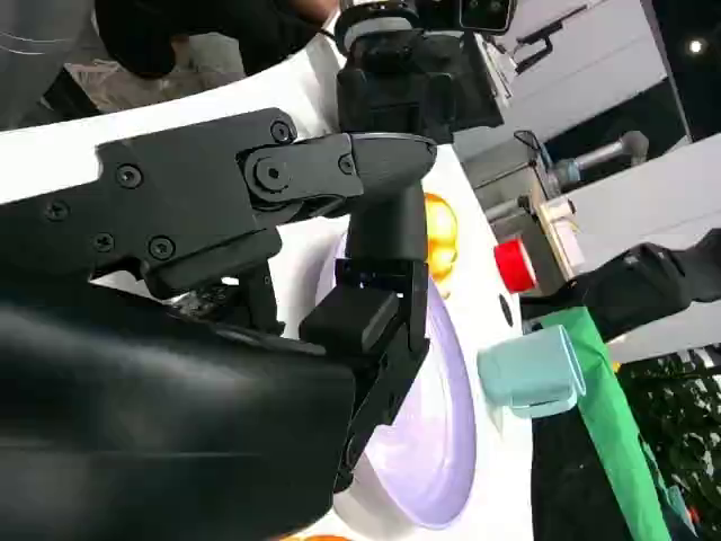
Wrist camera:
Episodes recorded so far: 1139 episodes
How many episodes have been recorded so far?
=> So far, 1139 episodes have been recorded.
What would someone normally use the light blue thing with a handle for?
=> Holding drinks
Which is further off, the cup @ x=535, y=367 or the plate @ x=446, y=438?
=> the cup
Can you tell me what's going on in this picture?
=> A black robotic gripper is over a white table that holds a purple dish, a light blue mug-like container, a red and white round object and something yellow-orange.
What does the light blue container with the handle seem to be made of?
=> Probably plastic
